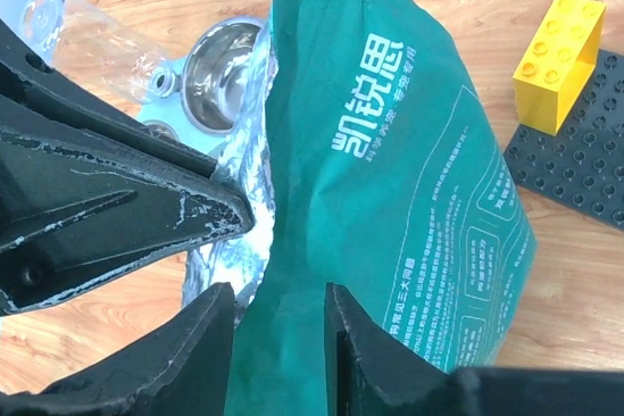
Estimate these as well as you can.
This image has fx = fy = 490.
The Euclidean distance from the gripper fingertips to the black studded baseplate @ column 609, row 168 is 36 cm.
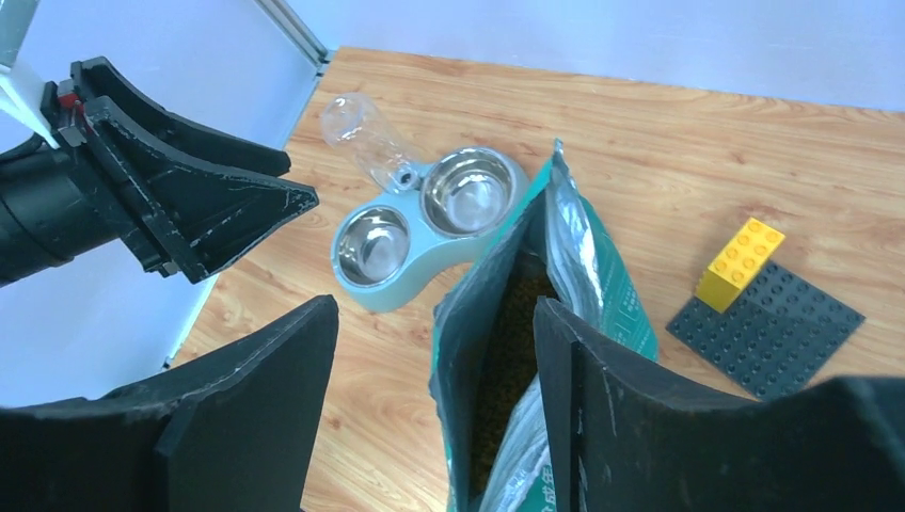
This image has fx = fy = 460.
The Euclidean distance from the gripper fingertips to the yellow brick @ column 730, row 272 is 37 cm.
